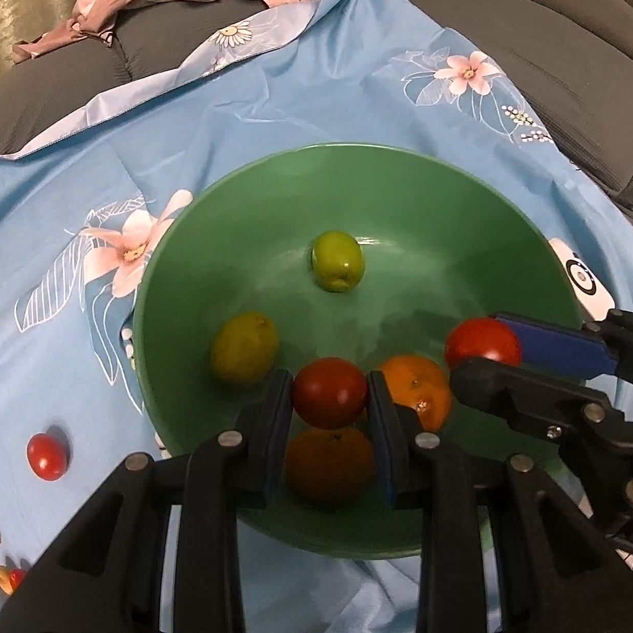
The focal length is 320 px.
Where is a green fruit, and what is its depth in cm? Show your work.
Location: (337, 261)
Opposite edges: (337, 230), (337, 293)
Size in the image = 293 − 230 = 63 px
Physical size ≈ 4.0 cm
Depth = focal length × physical size / size in the image = 320 × 4.0 / 63 = 20.3 cm
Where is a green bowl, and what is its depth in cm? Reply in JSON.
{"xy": [414, 163], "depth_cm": 17.7}
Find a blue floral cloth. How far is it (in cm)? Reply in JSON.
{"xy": [281, 109], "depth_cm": 35.1}
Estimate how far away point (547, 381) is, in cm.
7.4
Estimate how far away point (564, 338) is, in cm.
9.4
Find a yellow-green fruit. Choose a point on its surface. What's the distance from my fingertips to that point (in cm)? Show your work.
Where the fingertips would meet: pixel (332, 382), depth ≈ 13.1 cm
Yellow-green fruit: pixel (243, 354), depth ≈ 15.2 cm
Forward = object depth − fingertip depth = 15.2 − 13.1 = 2.1 cm
Right of the fingertips ≈ -4.4 cm
Down from the fingertips ≈ -0.8 cm
Total distance = √(forward² + right² + down²) = √(2.1² + (-4.4)² + (-0.8)²) = 4.9 cm
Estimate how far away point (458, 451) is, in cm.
6.9
